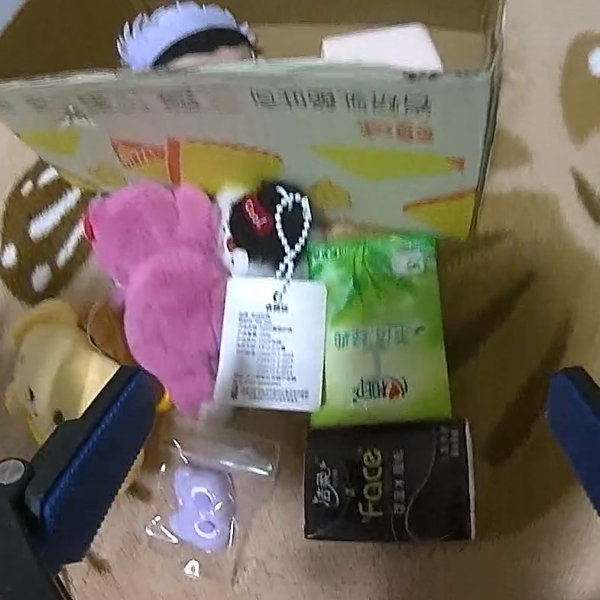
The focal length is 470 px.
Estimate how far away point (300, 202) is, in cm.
19.1
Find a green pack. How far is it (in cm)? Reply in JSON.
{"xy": [381, 331], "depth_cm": 17.5}
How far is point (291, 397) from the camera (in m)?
0.163
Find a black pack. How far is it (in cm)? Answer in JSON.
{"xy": [390, 484], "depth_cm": 15.6}
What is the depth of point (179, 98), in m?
0.150
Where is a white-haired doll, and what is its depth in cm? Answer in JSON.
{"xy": [182, 33], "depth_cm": 22.7}
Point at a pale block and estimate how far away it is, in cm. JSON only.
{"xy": [384, 50], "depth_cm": 19.8}
